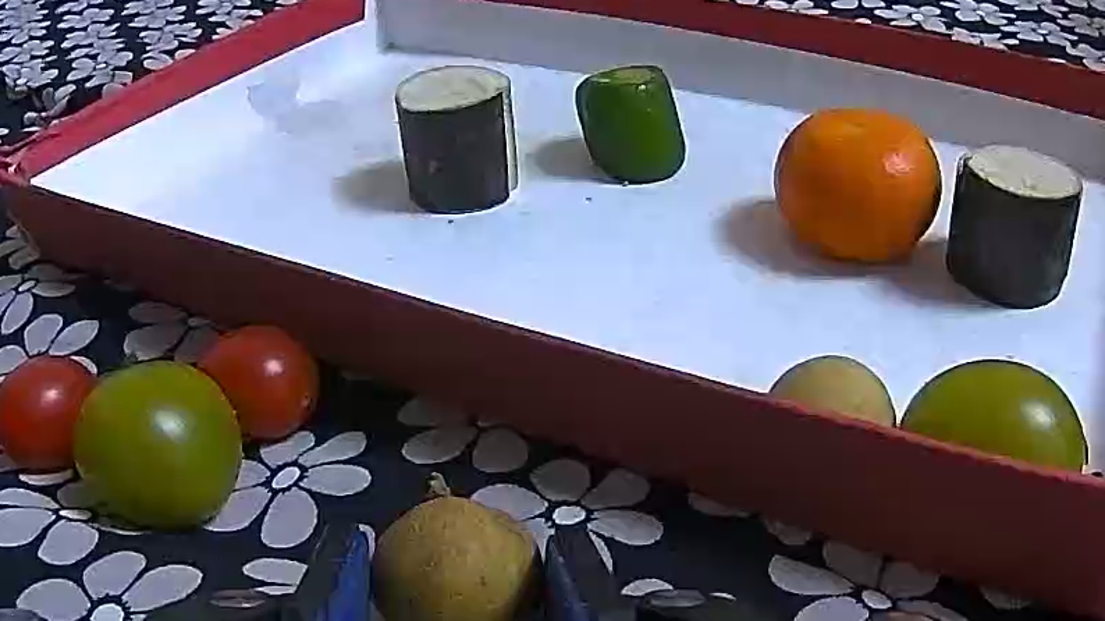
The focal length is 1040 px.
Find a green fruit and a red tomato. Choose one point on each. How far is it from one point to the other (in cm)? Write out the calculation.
Green fruit: at (159, 439), depth ~ 19.4 cm
Red tomato: at (267, 375), depth ~ 21.9 cm
Offset in the image plane ~ 2.0 cm
Depth offset = 21.9 - 19.4 = 2.5 cm
Total distance = sqrt(offset in the image plane**2 + depth offset**2) = sqrt(2.0**2 + 2.5**2) = 3.2 cm
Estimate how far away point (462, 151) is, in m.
0.290
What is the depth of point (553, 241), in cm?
28.2
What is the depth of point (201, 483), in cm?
19.5
